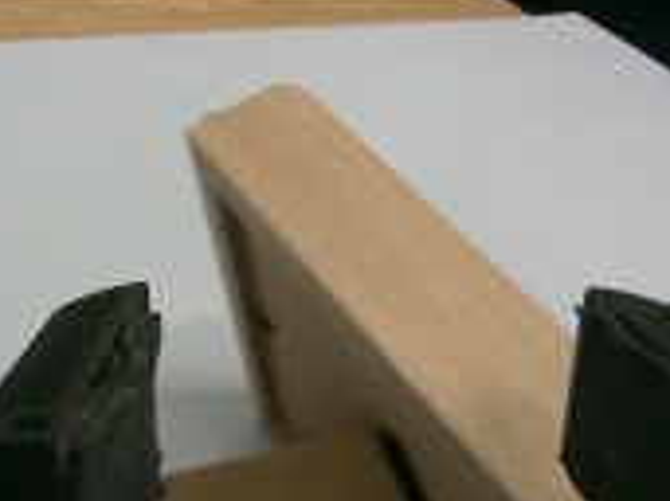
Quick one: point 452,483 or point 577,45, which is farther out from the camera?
point 577,45
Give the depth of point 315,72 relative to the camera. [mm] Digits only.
474
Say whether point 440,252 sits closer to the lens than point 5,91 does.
yes
